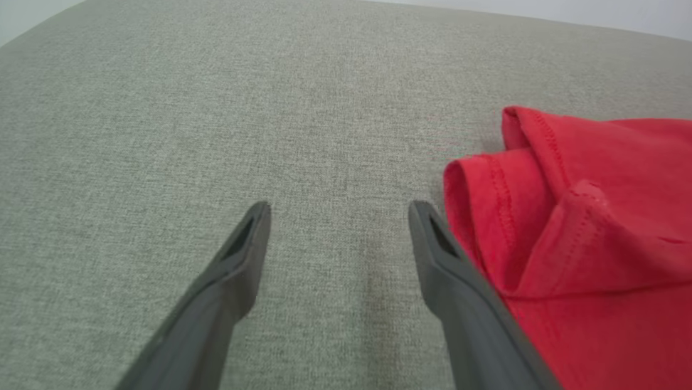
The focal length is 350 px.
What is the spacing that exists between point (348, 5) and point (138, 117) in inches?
9.00

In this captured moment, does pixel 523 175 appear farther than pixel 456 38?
No

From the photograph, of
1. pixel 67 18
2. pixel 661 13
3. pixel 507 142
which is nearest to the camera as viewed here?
pixel 507 142

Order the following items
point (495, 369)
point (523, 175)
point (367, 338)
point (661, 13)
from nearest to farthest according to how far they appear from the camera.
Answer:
point (495, 369)
point (367, 338)
point (523, 175)
point (661, 13)

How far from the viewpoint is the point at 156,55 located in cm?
23.3

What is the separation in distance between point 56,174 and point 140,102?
0.061 m

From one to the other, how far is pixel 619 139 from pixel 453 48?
0.450 ft

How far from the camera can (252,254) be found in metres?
0.086

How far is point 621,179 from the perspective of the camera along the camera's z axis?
155 millimetres

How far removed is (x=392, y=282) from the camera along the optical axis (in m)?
0.139

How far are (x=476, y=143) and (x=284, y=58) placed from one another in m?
0.139

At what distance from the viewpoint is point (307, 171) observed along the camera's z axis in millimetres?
169

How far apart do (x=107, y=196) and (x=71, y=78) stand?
0.117 meters

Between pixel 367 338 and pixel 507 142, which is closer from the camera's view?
pixel 367 338

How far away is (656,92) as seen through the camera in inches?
9.79

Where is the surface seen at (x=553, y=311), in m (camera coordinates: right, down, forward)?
(0.079, 0.045, 0.131)

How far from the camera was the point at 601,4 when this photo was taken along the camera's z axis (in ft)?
1.704

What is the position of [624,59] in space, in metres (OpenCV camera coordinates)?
(0.230, -0.112, 0.285)

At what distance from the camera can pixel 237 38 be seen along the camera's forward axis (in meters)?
0.258

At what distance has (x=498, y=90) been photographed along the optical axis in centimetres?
22.7

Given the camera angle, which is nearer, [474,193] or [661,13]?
[474,193]

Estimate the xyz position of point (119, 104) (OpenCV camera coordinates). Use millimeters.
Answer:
(-131, -52, 192)

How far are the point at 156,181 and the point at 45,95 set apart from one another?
11.5 centimetres
